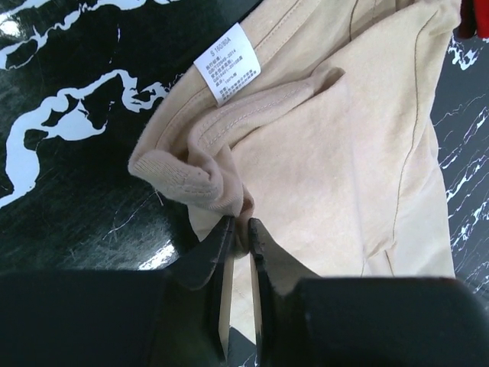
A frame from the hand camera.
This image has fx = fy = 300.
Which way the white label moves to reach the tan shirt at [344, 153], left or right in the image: right.
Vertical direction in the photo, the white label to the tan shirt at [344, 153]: down.
